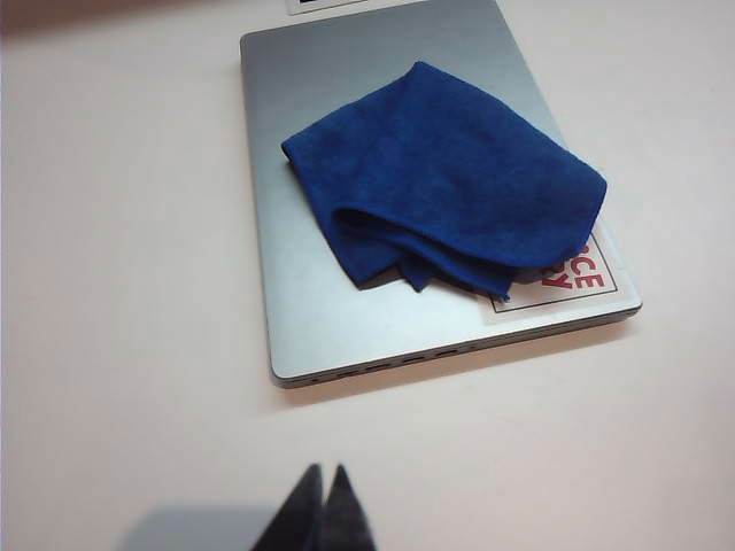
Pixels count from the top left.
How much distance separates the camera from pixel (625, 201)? Roughly 14.7 in.
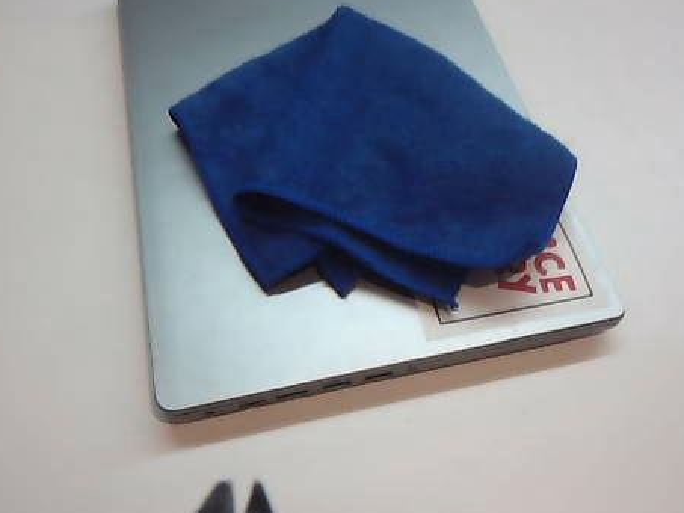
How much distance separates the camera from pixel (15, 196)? Roughly 15.7 in.
